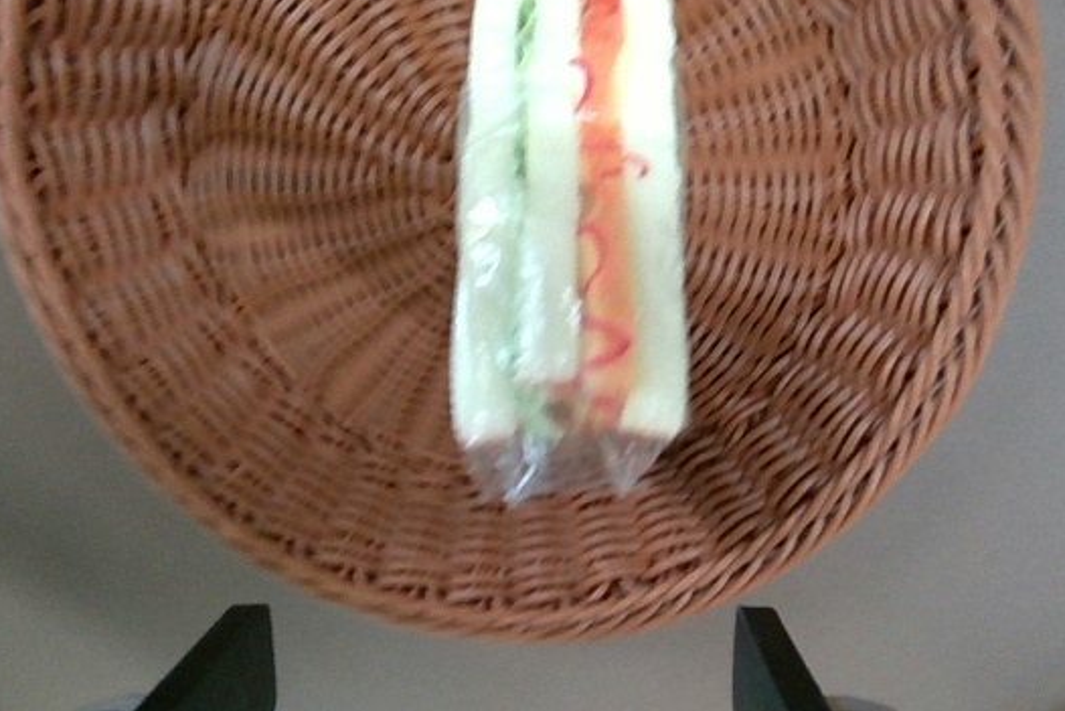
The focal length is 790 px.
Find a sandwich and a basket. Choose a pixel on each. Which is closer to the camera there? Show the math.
Sandwich: pixel (576, 175), depth ≈ 16.9 cm
Basket: pixel (179, 276), depth ≈ 26.8 cm
Comparison: 16.9 < 26.8
Answer: sandwich
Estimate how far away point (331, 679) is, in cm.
34.3
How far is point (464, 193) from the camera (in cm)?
17.5
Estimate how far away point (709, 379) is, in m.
0.275
